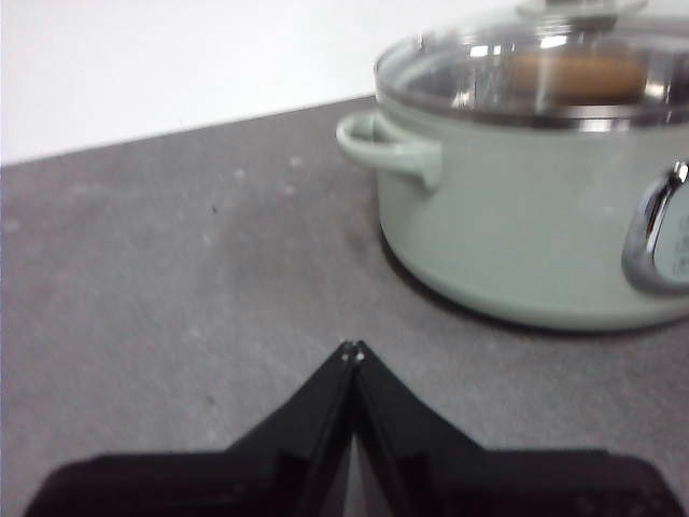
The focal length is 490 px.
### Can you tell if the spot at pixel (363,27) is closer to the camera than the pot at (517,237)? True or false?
False

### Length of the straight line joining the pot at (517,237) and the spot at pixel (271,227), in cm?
25cm

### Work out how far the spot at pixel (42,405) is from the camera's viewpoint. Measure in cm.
30cm

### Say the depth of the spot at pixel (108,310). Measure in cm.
37cm

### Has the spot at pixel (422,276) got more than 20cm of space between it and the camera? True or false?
True

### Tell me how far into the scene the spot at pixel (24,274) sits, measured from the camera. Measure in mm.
425mm

